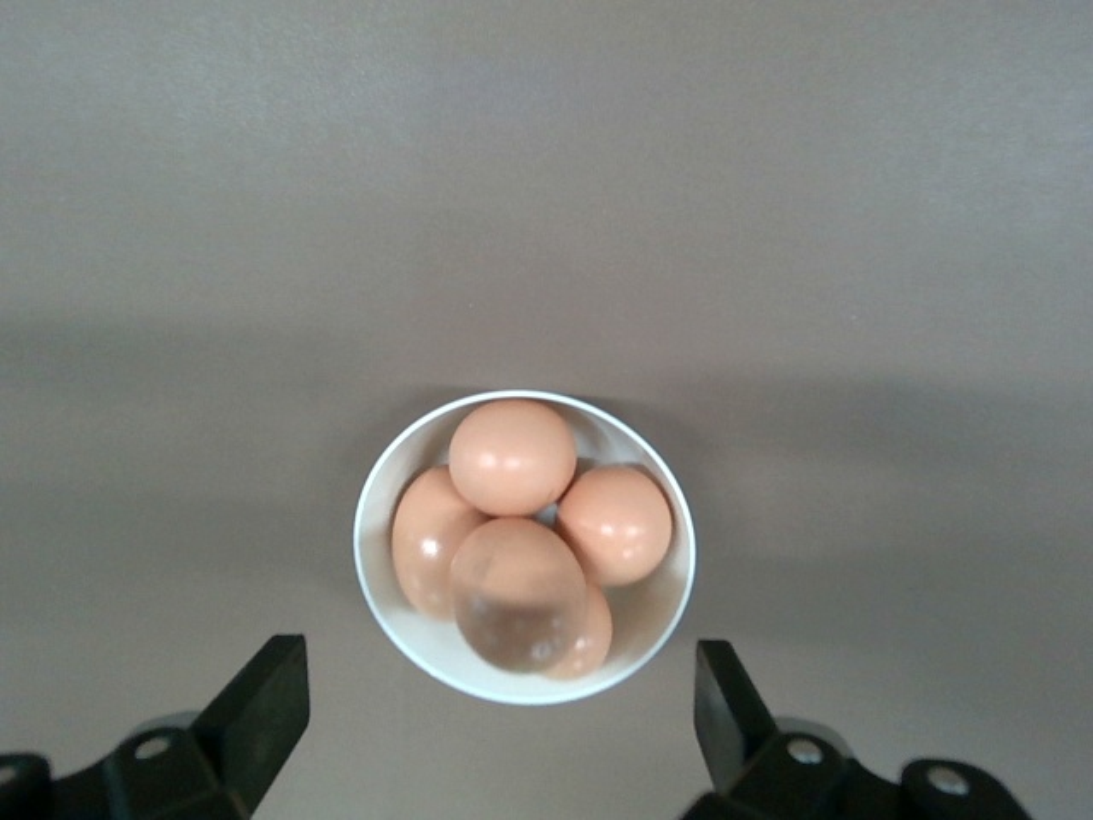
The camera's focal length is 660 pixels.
Tell me how wide the bowl located at x=646, y=607 is.
=> Roughly 120 mm.
Checking: how far is the bowl located at x=646, y=607 from my camera right now?
=> It's 244 mm away.
Depth to the orange-brown egg located at x=612, y=513, please.
=> Roughly 224 mm from the viewpoint.
